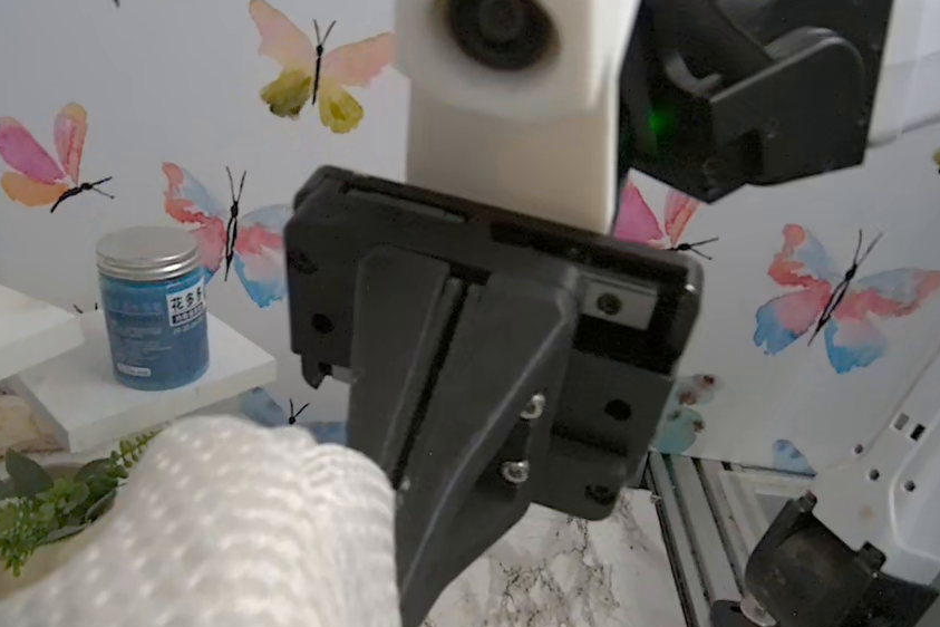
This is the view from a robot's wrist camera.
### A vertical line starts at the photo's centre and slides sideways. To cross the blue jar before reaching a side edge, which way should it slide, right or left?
Left

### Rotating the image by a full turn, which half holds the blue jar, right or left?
Left

